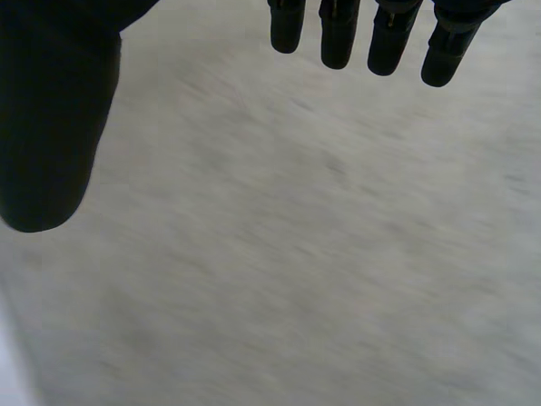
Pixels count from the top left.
the depth at the point at (x=341, y=253)? Answer: 58.3 cm.
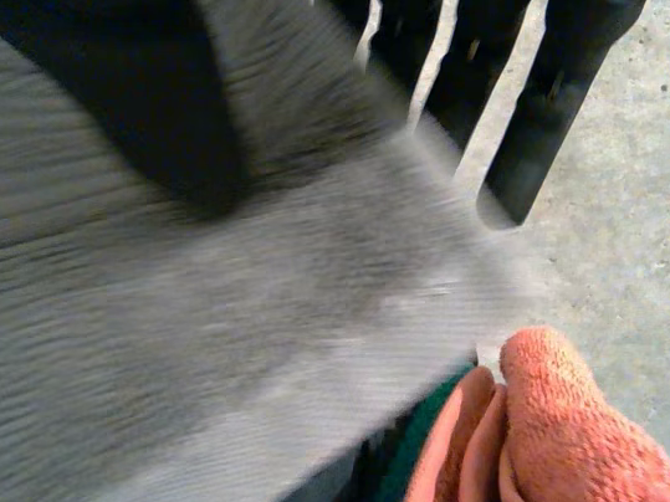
the depth at the point at (x=624, y=414)? Answer: 50.9 cm.
